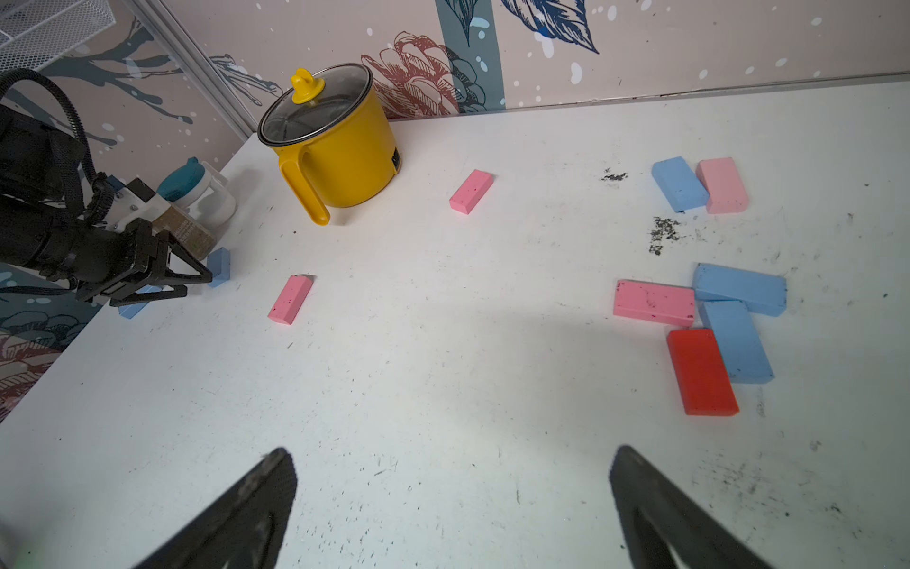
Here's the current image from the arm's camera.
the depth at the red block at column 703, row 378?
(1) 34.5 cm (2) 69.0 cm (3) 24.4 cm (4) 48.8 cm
3
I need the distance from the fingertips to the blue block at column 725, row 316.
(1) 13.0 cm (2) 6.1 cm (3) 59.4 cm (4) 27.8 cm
4
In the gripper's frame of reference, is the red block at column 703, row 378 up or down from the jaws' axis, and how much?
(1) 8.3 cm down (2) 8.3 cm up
1
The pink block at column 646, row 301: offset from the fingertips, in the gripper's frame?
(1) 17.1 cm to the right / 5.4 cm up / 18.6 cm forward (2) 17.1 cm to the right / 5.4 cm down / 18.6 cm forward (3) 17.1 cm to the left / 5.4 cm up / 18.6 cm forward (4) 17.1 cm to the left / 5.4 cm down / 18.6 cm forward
2
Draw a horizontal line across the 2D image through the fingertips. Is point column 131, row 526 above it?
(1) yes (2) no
2
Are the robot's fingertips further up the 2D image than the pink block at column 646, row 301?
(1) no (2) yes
1
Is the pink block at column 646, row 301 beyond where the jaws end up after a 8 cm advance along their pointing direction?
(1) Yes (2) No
1
